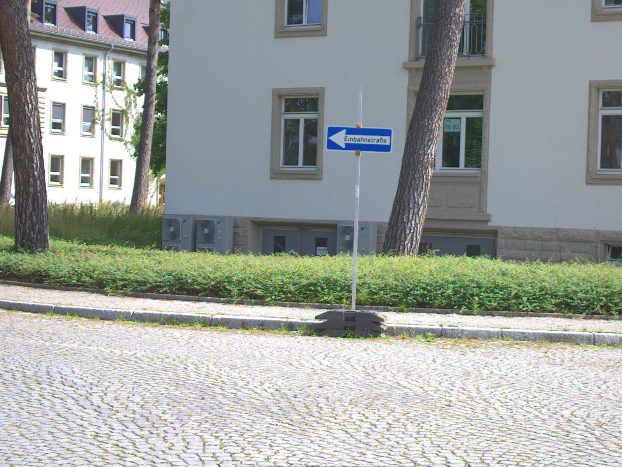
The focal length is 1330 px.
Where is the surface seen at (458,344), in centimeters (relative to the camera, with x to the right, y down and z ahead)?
(170, 127, 1538)

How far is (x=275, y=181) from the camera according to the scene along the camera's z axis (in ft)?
111

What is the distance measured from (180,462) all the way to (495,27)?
78.4 ft

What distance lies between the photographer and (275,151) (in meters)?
33.8

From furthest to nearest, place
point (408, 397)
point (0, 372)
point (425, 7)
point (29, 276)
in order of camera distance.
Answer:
1. point (425, 7)
2. point (29, 276)
3. point (0, 372)
4. point (408, 397)

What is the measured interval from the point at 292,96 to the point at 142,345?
2041 cm

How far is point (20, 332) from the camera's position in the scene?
14576 millimetres

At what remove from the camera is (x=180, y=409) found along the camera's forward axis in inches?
379

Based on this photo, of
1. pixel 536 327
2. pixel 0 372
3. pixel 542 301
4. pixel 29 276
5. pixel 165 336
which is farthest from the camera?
pixel 29 276

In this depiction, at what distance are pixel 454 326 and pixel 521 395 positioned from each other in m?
5.42

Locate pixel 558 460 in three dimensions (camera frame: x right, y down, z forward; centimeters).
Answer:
(148, 135, 799)

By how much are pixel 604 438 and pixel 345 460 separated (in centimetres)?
199

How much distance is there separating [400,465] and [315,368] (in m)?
4.30

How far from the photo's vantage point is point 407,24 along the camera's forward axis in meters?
31.6

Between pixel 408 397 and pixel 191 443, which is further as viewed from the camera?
pixel 408 397

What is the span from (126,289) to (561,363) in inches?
290

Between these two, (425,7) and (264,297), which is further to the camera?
(425,7)

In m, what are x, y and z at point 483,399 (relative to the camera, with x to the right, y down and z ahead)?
(1.36, 1.30, 10.47)

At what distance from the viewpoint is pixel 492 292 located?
17.9 m

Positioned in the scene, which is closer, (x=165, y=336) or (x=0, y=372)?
(x=0, y=372)

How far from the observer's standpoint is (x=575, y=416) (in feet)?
32.5

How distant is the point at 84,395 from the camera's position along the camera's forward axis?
1017 cm

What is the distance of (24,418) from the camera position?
9.13 meters
